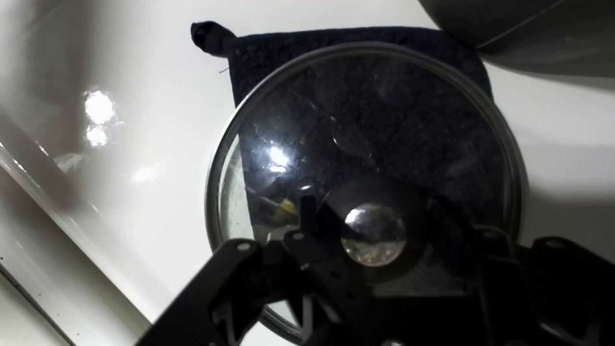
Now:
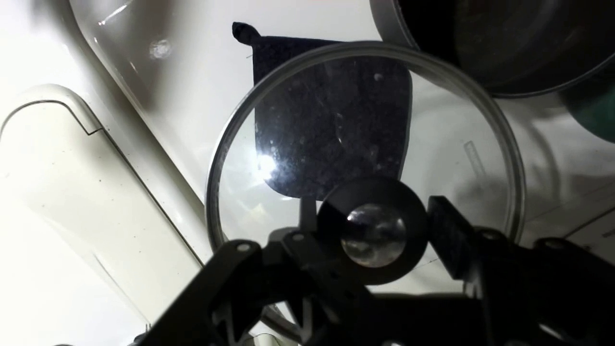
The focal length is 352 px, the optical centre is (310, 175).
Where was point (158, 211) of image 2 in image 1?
out of view
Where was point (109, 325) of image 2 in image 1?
out of view
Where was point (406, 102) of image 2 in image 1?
moved
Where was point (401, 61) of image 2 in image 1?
moved
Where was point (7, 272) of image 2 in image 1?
out of view
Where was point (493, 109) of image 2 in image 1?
moved
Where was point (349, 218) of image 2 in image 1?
moved
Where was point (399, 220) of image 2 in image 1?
moved
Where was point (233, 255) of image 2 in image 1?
on the gripper
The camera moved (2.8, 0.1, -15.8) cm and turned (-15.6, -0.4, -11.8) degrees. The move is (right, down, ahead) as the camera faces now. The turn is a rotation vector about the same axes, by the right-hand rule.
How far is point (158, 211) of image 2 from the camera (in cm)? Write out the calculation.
In image 1: out of view, so can't triangulate
Depth ≈ 39.7 cm
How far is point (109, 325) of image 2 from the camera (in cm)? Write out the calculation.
In image 1: out of view, so can't triangulate
Depth ≈ 46.1 cm
